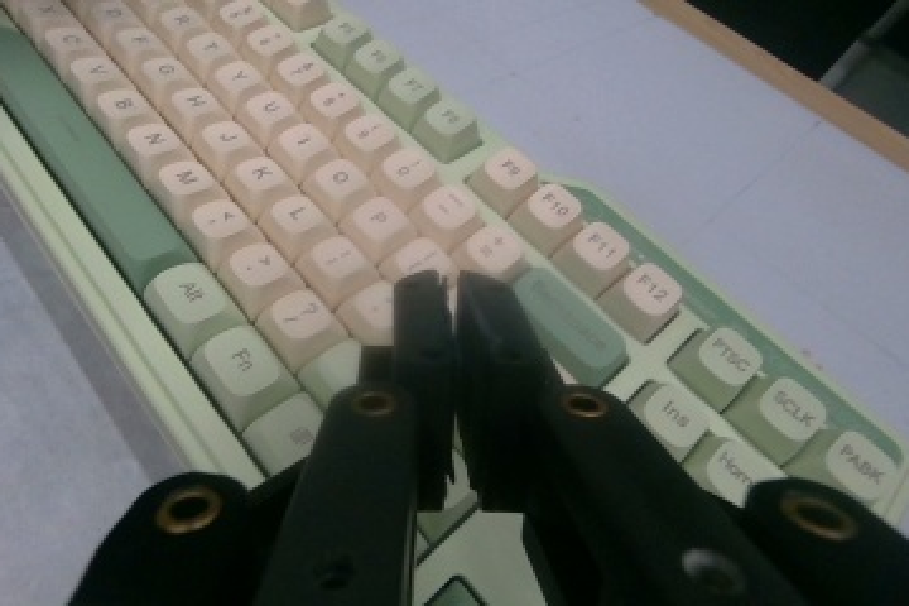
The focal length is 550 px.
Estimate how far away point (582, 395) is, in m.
0.07
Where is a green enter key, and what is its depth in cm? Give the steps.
Pixel: (569, 324)
Endpoints: (520, 278), (615, 372)
Size in pixels = sqrt((615 - 520)^2 + (372 - 278)^2) = 134 px
True size ≈ 3.6 cm
Distance from the camera = focal length * true size / size in pixels = 550 * 3.6 / 134 = 14.8 cm
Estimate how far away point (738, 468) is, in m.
0.13
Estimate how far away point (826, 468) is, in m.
0.14
